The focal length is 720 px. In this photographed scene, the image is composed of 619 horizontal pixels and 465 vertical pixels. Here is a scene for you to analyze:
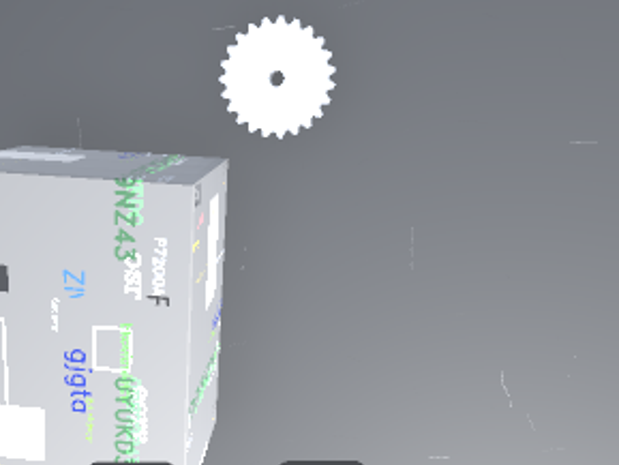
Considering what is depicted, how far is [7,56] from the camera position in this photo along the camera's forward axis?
1.067 ft

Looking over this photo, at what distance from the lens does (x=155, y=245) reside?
0.25 meters

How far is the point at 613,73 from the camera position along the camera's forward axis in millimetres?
322

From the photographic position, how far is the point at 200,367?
290 millimetres

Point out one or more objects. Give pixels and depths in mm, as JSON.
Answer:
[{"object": "box", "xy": [80, 313], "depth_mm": 258}, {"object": "gear", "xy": [258, 78], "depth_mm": 309}]

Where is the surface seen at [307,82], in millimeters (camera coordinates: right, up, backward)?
(-2, 61, -309)

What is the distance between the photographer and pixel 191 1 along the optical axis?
31.9 centimetres

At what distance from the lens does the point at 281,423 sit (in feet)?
1.17

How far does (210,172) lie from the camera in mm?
283

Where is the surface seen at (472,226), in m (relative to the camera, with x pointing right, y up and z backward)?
(0.072, 0.002, -0.336)

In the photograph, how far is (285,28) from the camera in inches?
12.02
